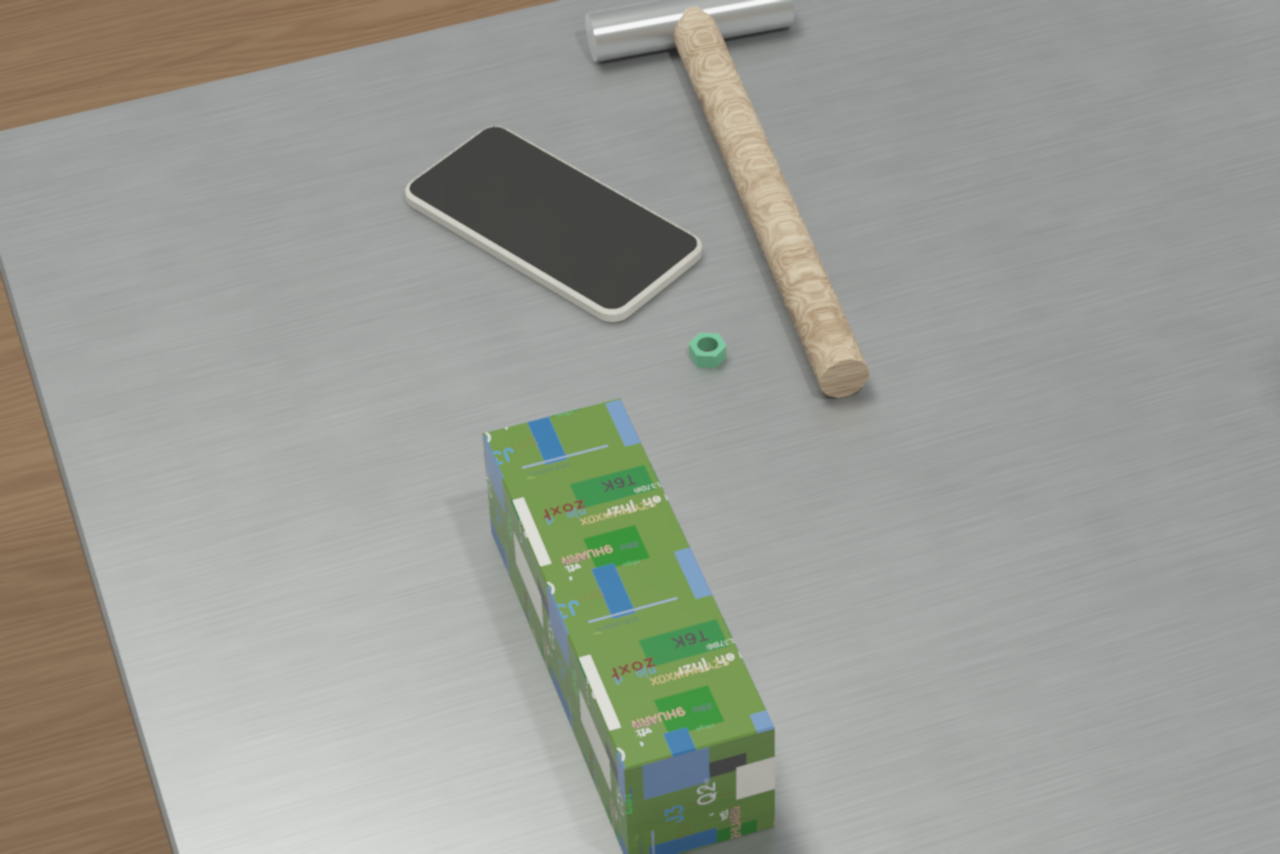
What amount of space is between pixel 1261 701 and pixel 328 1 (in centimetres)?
191.1

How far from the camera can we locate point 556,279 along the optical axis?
1572 mm

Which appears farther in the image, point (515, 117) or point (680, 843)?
point (515, 117)

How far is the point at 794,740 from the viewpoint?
1373mm

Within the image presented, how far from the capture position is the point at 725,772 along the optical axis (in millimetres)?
1302

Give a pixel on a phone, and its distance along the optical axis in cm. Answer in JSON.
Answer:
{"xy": [554, 223], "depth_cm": 160.2}

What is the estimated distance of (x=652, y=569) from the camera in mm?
1354

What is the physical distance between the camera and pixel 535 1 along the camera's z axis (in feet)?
10.20

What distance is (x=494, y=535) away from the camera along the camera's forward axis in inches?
57.32

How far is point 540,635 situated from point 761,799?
138 millimetres

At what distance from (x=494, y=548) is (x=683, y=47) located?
35.4cm

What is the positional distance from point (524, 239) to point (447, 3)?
155.7 cm

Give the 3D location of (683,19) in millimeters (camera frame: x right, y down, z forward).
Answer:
(23, -219, 1690)

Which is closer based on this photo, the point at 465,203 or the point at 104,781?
the point at 465,203

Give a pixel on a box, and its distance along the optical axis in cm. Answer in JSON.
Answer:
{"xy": [630, 633], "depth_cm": 132.9}

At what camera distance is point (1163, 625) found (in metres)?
1.41

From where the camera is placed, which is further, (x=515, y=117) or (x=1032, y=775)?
(x=515, y=117)

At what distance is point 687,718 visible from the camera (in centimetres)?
129.6

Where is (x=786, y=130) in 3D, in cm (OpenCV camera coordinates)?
(7.7, -15.7, 166.0)
